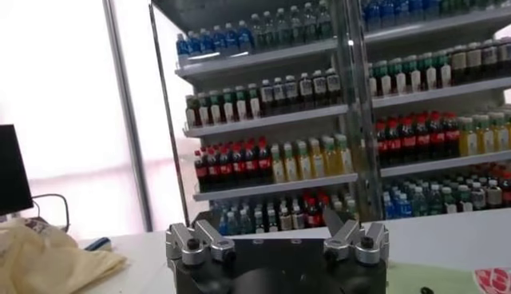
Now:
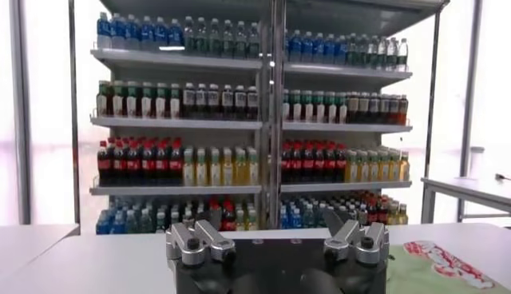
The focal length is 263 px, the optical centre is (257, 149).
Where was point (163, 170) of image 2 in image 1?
[254, 170]
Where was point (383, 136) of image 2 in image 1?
[507, 92]
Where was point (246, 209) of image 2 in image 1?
[344, 200]
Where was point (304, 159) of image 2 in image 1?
[403, 136]
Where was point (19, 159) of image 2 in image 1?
[137, 176]
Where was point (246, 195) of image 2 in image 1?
[342, 185]
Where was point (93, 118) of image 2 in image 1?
[185, 131]
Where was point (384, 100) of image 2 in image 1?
[505, 45]
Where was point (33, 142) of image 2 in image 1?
[144, 160]
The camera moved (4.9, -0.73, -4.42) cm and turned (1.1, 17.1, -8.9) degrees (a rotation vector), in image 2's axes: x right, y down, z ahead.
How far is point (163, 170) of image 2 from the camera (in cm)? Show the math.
Match in image 1: (254, 170)
Lens distortion: small
Corrected for the turn = (254, 170) rotated by (-1.1, -17.1, 8.9) degrees = (169, 169)
Parallax in x = 169 - 163 = 6 px, too small to triangulate
Depth: about 134.9 cm
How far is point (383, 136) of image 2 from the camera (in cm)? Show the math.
Match in image 1: (507, 92)
Lens distortion: small
Corrected for the turn = (507, 92) rotated by (-1.1, -17.1, 8.9) degrees = (392, 134)
Parallax in x = 392 - 383 = 9 px, too small to triangulate
Depth: about 191.1 cm
